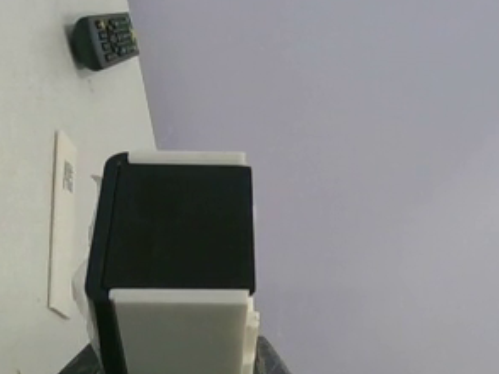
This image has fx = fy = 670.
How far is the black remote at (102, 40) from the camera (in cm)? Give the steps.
Physical size: about 4.5 cm
Edge pixels: (95, 15), (110, 66)
Size in the image = sqrt((110 - 95)^2 + (66 - 15)^2) = 53 px
Depth = focal length * physical size / size in the image = 670 * 4.5 / 53 = 56.9 cm
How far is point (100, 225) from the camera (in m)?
0.10
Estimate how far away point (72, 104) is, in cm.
56.7
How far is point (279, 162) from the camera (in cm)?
80.8
